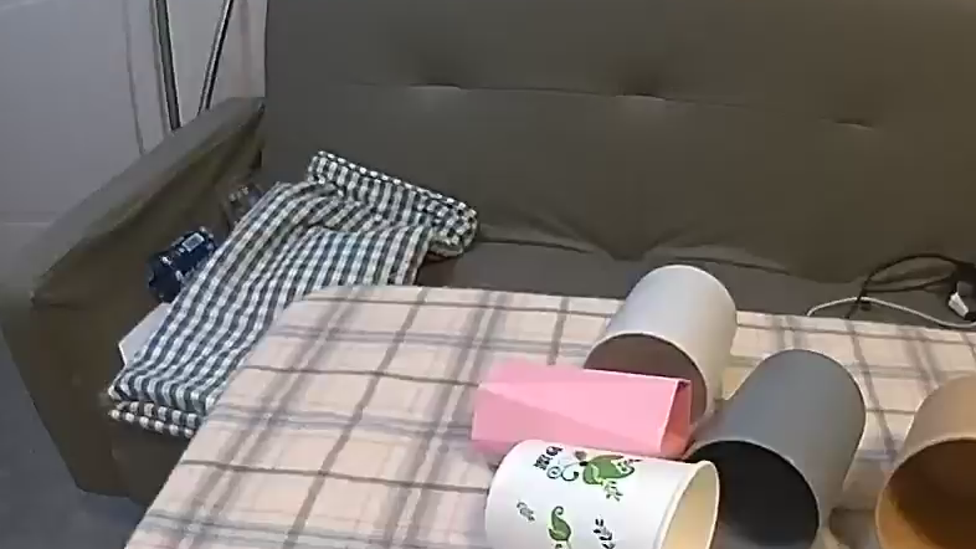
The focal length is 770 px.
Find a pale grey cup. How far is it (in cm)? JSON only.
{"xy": [667, 324], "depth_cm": 39.2}
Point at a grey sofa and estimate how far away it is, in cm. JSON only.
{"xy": [640, 98], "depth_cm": 102.5}
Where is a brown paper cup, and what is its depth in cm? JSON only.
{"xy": [969, 492], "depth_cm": 36.5}
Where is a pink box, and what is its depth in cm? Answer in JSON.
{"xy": [579, 409], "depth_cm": 35.1}
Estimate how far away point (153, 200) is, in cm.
92.1
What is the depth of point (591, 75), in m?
1.023
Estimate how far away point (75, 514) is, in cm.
101.6
